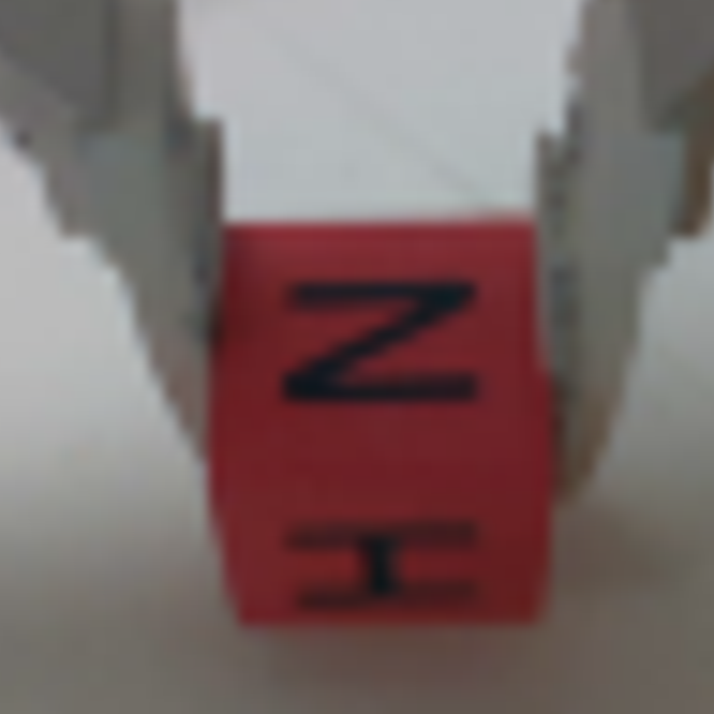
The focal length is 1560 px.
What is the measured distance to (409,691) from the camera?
0.616ft

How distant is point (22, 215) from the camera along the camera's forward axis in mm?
230

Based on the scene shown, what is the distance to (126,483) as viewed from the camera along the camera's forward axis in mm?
205

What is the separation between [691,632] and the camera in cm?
18.9

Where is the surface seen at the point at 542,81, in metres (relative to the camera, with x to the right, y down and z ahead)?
(0.028, -0.041, 0.234)

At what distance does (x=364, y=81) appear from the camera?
9.31 inches

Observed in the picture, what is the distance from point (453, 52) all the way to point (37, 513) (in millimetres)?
94

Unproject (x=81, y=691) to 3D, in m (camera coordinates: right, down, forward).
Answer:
(-0.033, 0.041, 0.191)

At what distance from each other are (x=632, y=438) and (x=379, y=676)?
46 mm

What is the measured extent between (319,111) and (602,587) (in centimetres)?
8.5

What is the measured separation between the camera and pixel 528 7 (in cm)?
24.2

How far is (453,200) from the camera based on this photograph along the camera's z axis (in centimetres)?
22.2

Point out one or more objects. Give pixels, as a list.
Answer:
- pink block (394, 438)

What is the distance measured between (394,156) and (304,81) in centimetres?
2.0

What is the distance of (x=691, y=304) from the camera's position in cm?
21.5
